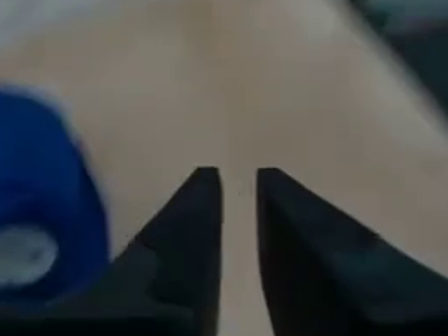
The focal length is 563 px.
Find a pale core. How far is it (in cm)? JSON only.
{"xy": [6, 257], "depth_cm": 16.7}
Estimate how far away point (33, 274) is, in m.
0.170
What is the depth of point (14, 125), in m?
0.182
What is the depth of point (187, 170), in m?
0.243
